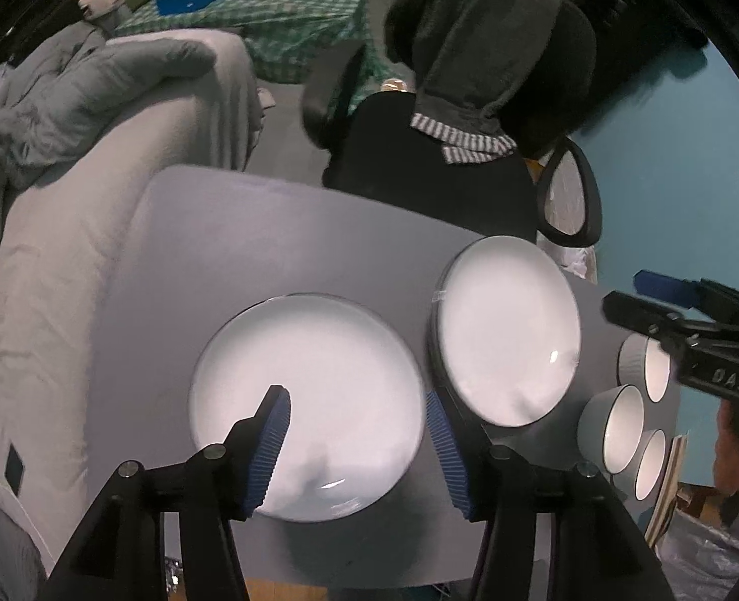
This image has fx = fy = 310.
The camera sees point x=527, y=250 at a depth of 0.271m.
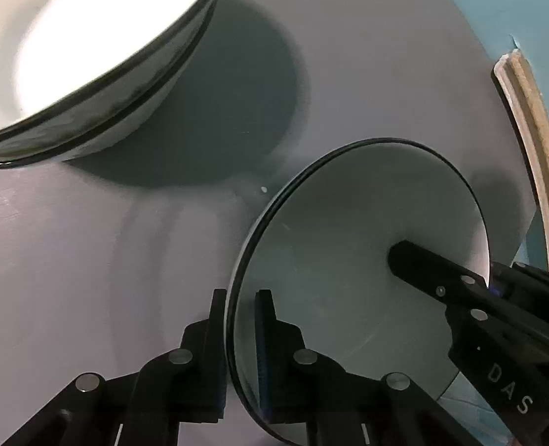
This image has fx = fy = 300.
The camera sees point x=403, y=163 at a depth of 0.101m.
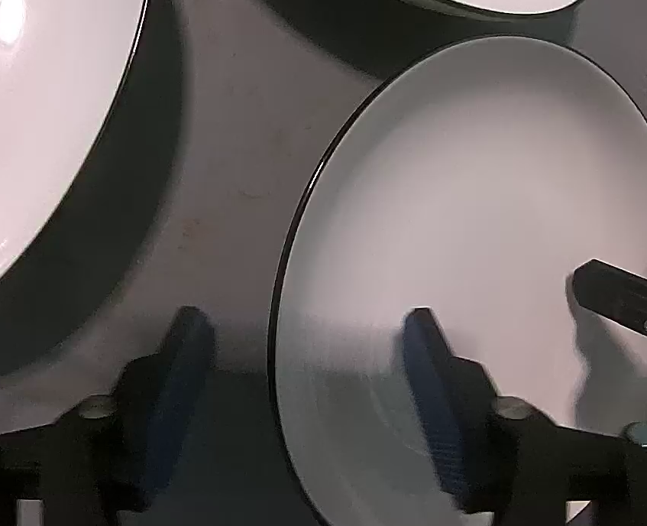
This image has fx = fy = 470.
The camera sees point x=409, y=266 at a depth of 0.146m.
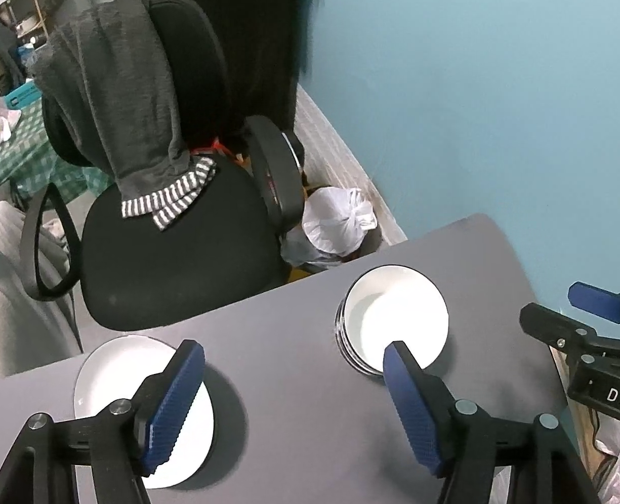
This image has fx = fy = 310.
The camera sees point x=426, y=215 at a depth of 0.657m.
